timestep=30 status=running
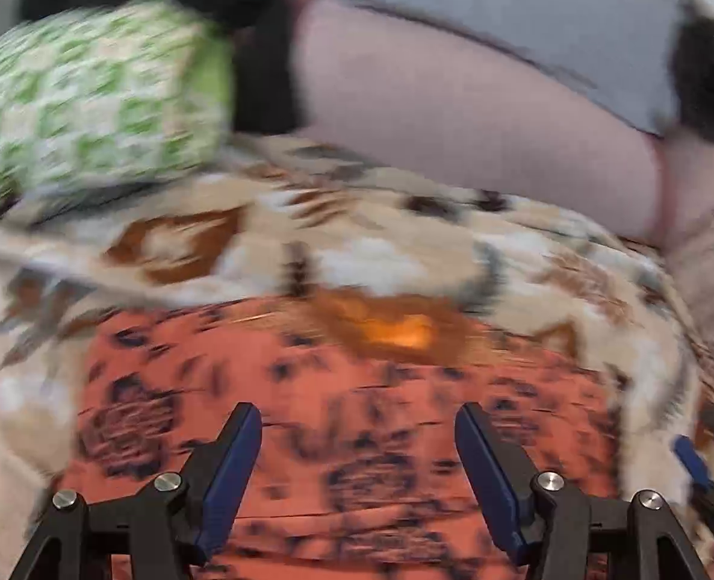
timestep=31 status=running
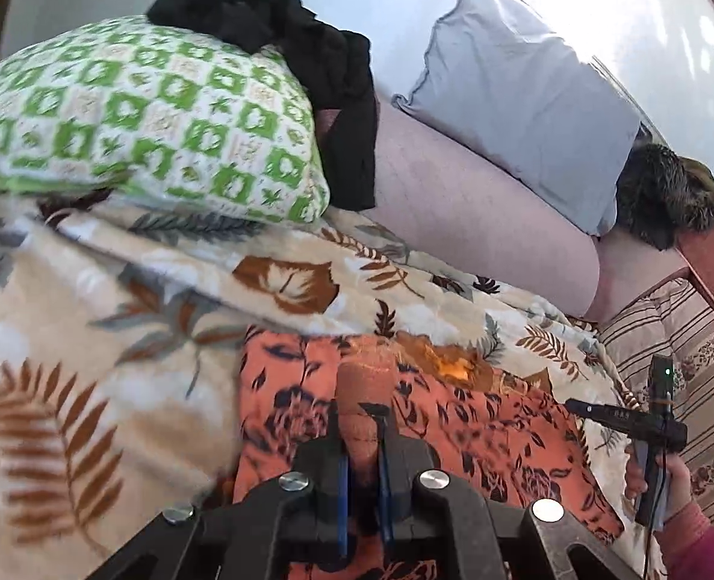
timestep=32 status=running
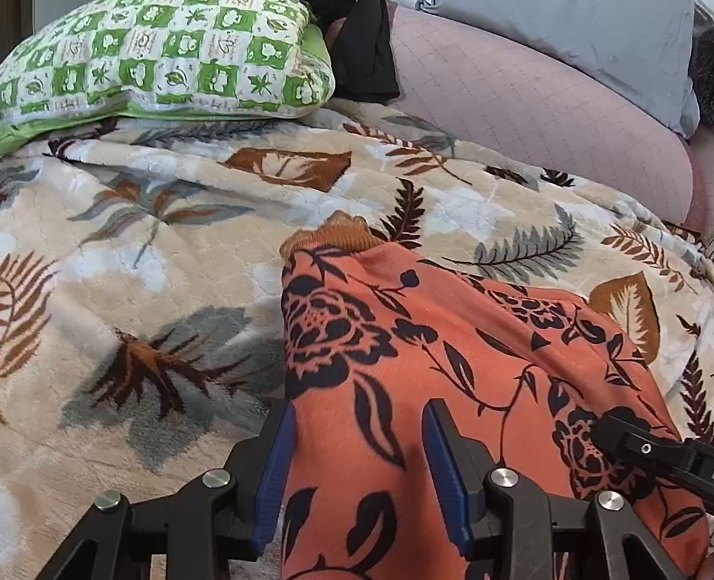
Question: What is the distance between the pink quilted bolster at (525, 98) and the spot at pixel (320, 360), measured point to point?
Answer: 0.517 m

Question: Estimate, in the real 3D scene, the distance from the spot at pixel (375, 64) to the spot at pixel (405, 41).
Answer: 0.069 m

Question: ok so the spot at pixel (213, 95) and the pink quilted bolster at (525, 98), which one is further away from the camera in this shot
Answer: The pink quilted bolster at (525, 98)

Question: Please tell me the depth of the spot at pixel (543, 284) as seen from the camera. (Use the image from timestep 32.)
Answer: 0.327 m

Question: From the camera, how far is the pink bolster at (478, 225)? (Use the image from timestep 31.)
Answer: 0.629 m

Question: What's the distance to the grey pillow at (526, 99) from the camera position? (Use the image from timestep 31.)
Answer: 0.621 m

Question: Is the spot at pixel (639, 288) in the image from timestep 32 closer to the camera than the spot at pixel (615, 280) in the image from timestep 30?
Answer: Yes

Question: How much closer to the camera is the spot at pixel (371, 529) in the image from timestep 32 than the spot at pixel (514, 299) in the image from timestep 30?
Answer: 0.288 m

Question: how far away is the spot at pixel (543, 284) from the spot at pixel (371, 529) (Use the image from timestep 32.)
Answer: 0.297 m

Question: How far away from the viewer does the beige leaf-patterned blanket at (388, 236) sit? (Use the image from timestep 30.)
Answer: 0.394 m

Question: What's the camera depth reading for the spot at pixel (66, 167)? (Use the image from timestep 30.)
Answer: 0.286 m

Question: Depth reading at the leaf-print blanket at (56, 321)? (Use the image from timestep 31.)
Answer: 0.246 m

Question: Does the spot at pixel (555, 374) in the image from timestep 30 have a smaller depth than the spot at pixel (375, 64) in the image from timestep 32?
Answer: Yes

